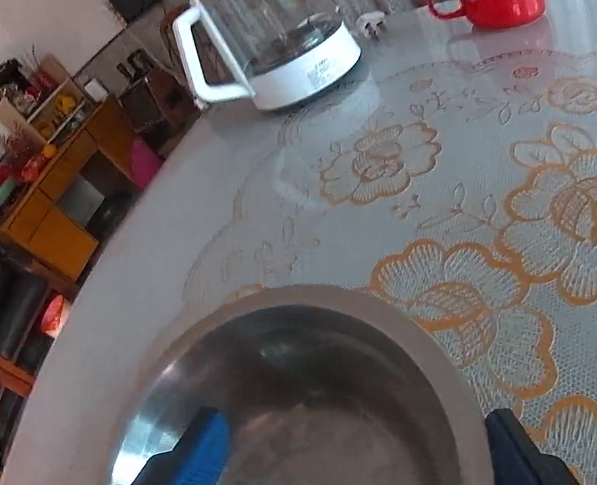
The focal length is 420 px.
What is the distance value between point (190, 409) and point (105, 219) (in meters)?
2.89

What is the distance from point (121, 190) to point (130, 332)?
2770 millimetres

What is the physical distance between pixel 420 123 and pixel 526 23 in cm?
19.4

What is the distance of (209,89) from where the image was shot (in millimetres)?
409

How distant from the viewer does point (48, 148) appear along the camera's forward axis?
2334 mm

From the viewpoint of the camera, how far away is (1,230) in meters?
2.02

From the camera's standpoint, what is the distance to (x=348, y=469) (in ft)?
0.52

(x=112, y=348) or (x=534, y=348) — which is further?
(x=112, y=348)

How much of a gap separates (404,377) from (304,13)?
378 millimetres

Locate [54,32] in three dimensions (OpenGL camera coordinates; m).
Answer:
(-1.667, 1.452, -2.175)

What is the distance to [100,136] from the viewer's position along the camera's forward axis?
247.2 cm

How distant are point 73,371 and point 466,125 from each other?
40.2 cm

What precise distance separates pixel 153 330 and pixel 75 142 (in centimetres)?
253.7

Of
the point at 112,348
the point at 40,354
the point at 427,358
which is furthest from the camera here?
the point at 40,354

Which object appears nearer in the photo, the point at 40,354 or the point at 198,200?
the point at 198,200

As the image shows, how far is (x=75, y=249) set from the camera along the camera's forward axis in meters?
2.37

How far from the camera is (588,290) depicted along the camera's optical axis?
154 mm

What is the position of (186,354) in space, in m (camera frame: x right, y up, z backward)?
(-0.053, -0.051, -0.184)

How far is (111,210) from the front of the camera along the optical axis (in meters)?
2.78

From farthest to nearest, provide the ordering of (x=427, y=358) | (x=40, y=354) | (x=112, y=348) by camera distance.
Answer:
(x=40, y=354) > (x=112, y=348) > (x=427, y=358)

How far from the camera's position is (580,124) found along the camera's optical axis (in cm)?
21.9

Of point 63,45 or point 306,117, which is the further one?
point 63,45

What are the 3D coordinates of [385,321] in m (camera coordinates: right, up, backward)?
(0.030, -0.027, -0.139)
